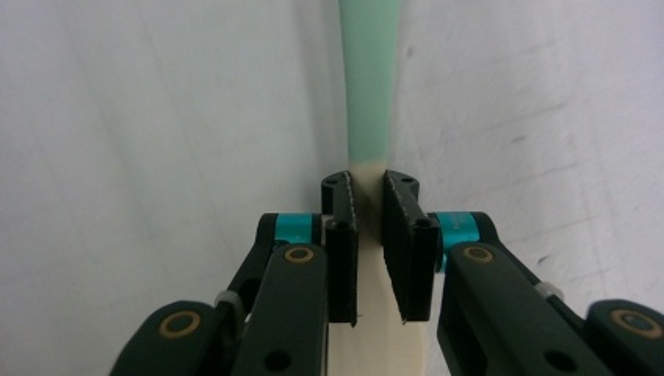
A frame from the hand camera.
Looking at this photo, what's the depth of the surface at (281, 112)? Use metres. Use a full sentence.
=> In camera coordinates, the surface at (281, 112) has a depth of 0.107 m.
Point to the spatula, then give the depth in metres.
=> (368, 94), 0.094 m
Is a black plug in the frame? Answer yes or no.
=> no
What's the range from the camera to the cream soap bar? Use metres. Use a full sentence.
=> I can't answer that: there isn't a cream soap bar in the photo.
